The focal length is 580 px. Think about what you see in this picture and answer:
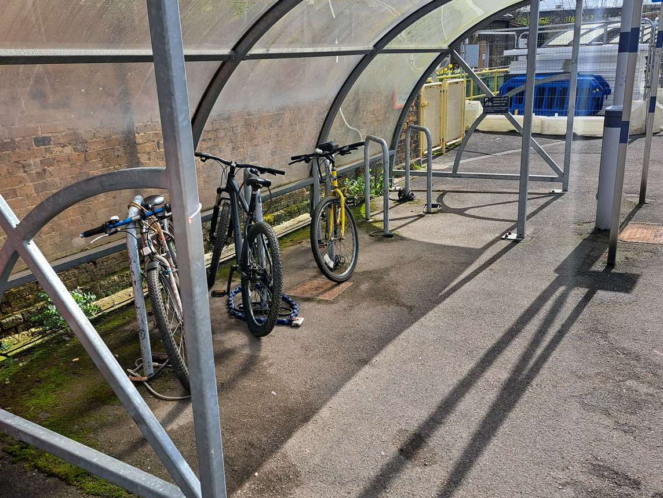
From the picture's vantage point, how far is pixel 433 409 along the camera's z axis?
3.24 meters

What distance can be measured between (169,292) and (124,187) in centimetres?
153

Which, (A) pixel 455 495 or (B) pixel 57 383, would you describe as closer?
(A) pixel 455 495

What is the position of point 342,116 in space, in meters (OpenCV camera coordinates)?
(0.13, -1.56, 6.86)

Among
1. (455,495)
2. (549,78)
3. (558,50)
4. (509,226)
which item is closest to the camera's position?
(455,495)

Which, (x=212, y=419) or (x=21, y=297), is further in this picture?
(x=21, y=297)

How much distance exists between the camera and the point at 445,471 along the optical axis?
2738 millimetres

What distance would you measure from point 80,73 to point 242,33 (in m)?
1.38

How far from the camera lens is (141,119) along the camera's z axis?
14.3 ft

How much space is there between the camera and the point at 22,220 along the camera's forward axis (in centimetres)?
236

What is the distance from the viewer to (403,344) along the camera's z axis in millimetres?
3995

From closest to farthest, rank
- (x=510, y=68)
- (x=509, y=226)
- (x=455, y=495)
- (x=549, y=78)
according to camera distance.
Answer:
1. (x=455, y=495)
2. (x=509, y=226)
3. (x=549, y=78)
4. (x=510, y=68)

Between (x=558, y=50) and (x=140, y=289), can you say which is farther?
(x=558, y=50)

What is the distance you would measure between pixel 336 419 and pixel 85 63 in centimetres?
269

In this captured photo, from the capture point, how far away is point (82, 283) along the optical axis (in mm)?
4406

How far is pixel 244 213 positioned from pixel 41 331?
1665 millimetres

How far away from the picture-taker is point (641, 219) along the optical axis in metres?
6.61

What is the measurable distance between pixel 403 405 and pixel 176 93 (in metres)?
2.21

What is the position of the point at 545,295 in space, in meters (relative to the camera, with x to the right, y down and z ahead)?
(1.69, 0.36, 4.76)

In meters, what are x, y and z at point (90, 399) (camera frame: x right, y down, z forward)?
(-1.41, 0.88, 3.36)

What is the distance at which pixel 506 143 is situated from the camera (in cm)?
1246

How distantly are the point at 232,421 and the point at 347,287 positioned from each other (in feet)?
6.80

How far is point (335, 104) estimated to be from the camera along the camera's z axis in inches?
256
